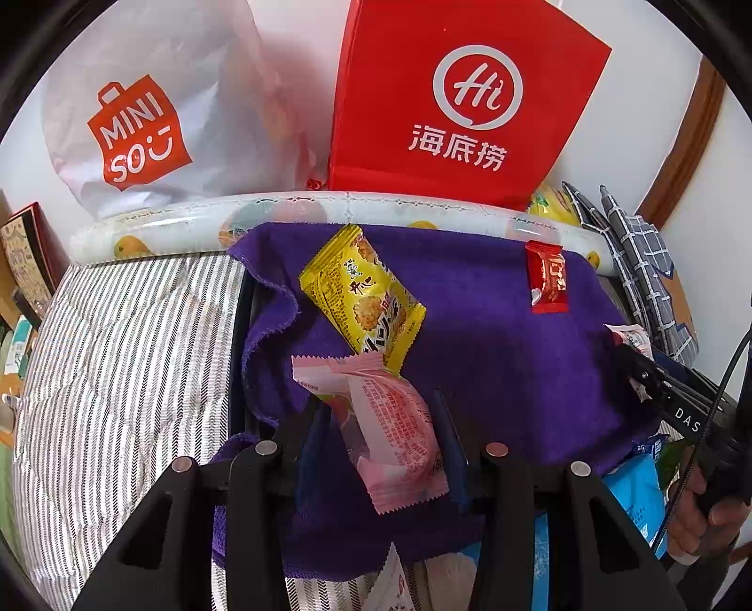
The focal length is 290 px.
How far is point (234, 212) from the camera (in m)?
0.18
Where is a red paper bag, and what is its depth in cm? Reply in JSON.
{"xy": [461, 104], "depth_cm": 18.9}
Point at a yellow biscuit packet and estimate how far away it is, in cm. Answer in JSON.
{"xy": [362, 296], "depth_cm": 15.5}
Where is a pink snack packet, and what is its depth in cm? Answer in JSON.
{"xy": [390, 423], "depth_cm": 9.6}
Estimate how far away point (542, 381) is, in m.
0.20
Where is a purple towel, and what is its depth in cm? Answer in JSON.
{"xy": [494, 357], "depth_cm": 19.9}
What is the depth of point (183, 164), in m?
0.16
